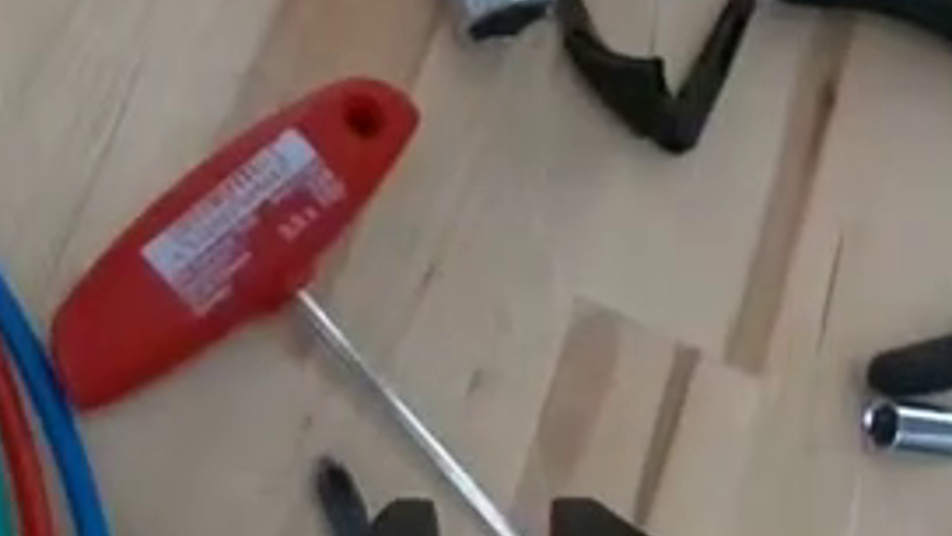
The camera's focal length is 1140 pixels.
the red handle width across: 2.6 centimeters.
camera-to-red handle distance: 18.5 centimeters.
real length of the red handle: 7.6 centimeters.
